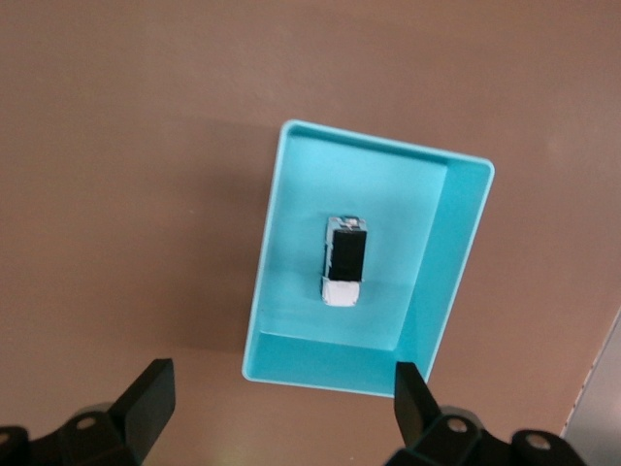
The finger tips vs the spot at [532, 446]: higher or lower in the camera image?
higher
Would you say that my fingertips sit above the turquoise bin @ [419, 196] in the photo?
no
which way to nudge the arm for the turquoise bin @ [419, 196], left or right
right
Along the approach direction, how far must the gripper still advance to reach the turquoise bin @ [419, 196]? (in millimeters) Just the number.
368
